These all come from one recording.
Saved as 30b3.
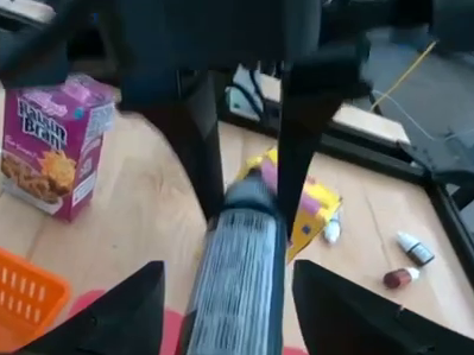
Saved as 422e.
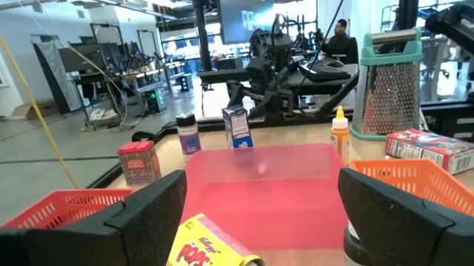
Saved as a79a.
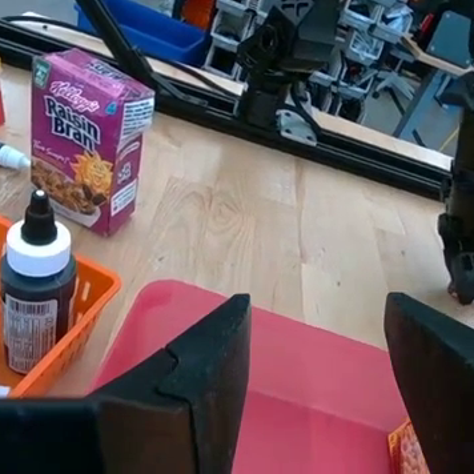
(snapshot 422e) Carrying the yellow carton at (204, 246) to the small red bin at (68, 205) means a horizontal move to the left in the frame.
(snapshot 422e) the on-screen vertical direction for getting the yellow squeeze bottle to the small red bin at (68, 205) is down
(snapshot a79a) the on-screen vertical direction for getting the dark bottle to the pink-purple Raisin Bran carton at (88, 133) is up
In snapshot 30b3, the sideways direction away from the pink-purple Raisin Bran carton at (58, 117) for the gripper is right.
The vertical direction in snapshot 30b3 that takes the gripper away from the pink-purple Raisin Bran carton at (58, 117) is down.
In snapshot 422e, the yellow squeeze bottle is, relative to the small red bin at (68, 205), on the right.
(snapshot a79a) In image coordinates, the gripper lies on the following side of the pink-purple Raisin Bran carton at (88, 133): right.
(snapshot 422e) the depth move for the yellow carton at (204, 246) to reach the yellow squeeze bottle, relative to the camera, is farther
